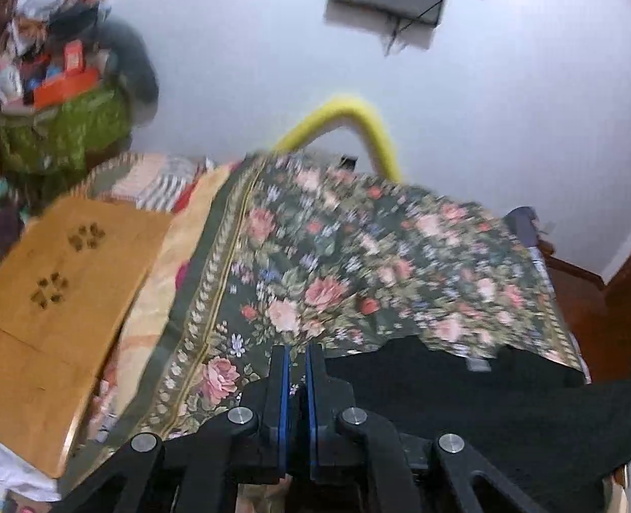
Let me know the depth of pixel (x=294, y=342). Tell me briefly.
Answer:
42.2cm.
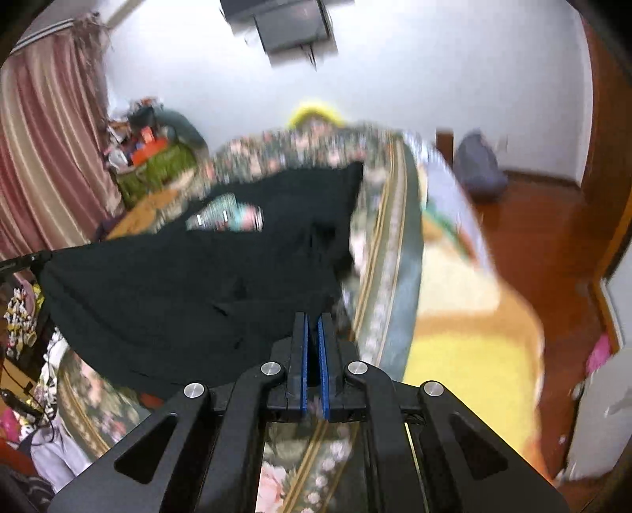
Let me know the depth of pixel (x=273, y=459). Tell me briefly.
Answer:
16.6cm.
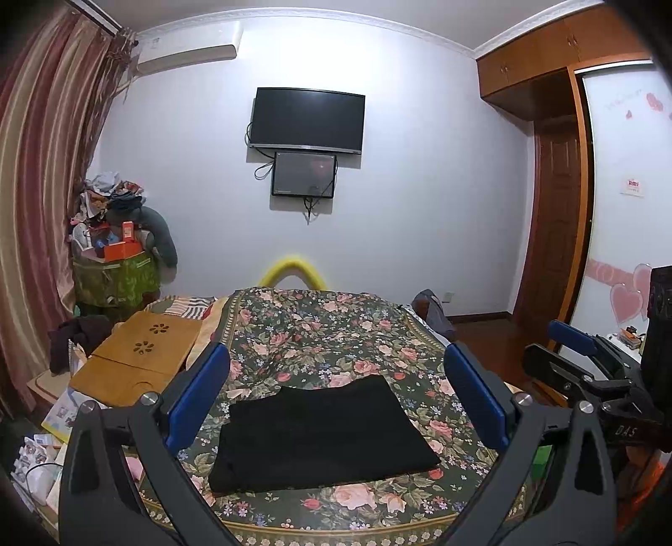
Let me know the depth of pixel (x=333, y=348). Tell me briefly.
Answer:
64.5cm.
